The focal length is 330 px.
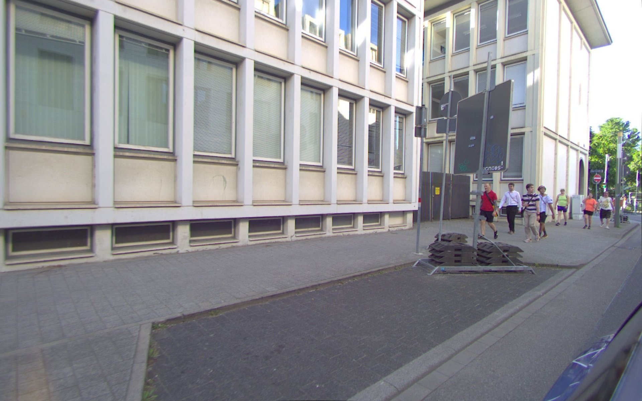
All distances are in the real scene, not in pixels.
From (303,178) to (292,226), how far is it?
3.91 feet

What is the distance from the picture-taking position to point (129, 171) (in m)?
5.80

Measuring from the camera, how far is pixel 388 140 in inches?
415

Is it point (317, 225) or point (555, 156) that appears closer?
point (317, 225)

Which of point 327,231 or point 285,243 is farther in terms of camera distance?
point 327,231

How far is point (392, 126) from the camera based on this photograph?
10489 mm

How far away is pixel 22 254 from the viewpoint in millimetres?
4876

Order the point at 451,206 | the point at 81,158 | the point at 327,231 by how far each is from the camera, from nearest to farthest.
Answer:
the point at 81,158
the point at 327,231
the point at 451,206

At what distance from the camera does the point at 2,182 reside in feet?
14.9

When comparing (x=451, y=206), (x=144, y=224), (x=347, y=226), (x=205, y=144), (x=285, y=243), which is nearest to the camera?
(x=144, y=224)

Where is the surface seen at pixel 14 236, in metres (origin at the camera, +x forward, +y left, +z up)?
(4.83, 4.40, -0.56)

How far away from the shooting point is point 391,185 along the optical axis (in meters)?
10.5

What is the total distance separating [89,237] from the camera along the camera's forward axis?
5.46m

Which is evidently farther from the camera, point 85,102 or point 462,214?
point 462,214

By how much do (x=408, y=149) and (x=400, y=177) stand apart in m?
1.05

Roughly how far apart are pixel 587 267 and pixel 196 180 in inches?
334

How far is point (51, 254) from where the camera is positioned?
5060 millimetres

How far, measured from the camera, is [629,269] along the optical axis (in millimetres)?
7067

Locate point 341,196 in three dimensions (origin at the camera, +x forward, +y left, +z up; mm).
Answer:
(9362, -687, -3)

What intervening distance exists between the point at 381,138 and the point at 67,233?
840 centimetres

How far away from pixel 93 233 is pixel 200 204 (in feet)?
5.79

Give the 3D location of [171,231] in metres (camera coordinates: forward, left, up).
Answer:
(6.34, 2.78, -0.63)

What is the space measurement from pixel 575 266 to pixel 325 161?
6.12 metres
